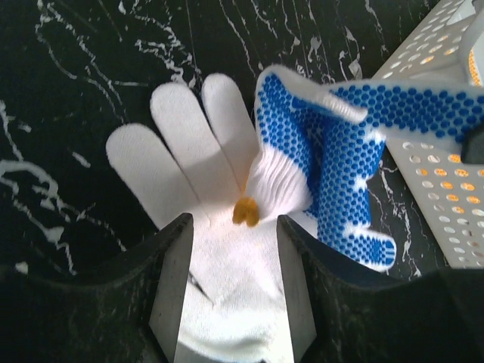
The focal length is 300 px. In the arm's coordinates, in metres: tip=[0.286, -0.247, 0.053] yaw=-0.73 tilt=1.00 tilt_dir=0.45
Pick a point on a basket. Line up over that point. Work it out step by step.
Basket: at (444, 48)
Spot straight below the gripper: (205, 216)
Gap right in the picture ≈ 0.140 m
Gap up in the picture ≈ 0.109 m
Picture right, in the arm's axes = (cos(yaw), sin(yaw)) = (cos(-0.73), sin(-0.73)) = (0.745, -0.667)
Picture up, in the arm's axes = (-sin(yaw), cos(yaw)) = (0.667, 0.745)
Move = gap right × picture right + gap up × picture up = 0.140 × (0.745, -0.667) + 0.109 × (0.667, 0.745) = (0.177, -0.012) m
New position = tip + move = (0.286, -0.247) + (0.177, -0.012) = (0.463, -0.259) m
Length of the move = √(0.177² + (-0.012)²) = 0.177 m
Lined up before moving (within 0.02 m)? 0.177 ≥ 0.02, so no
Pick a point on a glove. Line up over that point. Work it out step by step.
Glove: at (234, 315)
Spot straight below the gripper: (205, 216)
Gap right in the picture ≈ 0.021 m
Gap up in the picture ≈ -0.063 m
Picture right, in the arm's axes = (cos(yaw), sin(yaw)) = (cos(-0.73), sin(-0.73)) = (0.745, -0.667)
Picture up, in the arm's axes = (-sin(yaw), cos(yaw)) = (0.667, 0.745)
Move = gap right × picture right + gap up × picture up = 0.021 × (0.745, -0.667) + (-0.063) × (0.667, 0.745) = (-0.026, -0.061) m
New position = tip + move = (0.286, -0.247) + (-0.026, -0.061) = (0.260, -0.308) m
Length of the move = √((-0.026)² + (-0.061)²) = 0.066 m
Lined up before moving (within 0.02 m)? 0.066 ≥ 0.02, so no
